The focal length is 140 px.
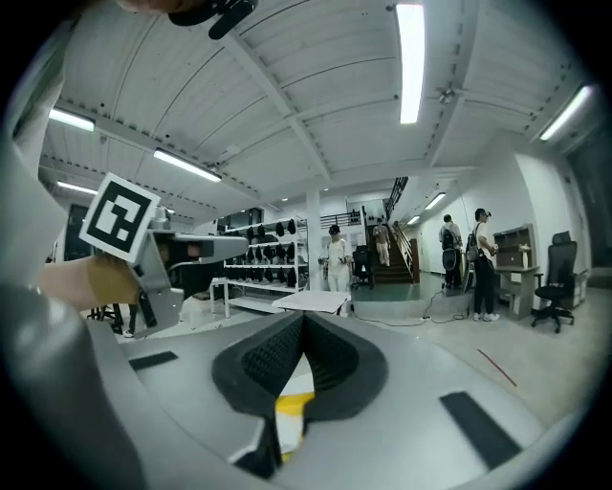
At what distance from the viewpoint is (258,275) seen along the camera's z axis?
8.590 feet

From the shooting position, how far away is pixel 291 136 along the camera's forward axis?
1.821m

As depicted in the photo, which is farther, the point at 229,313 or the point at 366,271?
the point at 366,271

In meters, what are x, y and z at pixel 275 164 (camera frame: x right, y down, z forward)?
(-0.584, -1.438, 2.449)

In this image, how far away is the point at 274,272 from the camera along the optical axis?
100.50 inches

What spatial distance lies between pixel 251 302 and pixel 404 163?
413.0cm

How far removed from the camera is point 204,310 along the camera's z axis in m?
2.499

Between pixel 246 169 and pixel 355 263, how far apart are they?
3.223 m

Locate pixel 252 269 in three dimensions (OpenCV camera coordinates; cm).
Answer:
(-106.4, 53.2, 269.2)

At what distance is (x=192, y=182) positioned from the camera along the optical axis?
102.21 inches

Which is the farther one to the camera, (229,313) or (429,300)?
(229,313)

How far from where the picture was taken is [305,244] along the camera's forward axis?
285.2 cm

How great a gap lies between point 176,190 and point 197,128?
2266 mm

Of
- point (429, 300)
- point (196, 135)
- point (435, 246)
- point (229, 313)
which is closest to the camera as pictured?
point (196, 135)

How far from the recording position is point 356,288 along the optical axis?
354.3 cm

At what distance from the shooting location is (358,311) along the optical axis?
238.3 cm

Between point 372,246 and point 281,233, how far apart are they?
336.5 centimetres
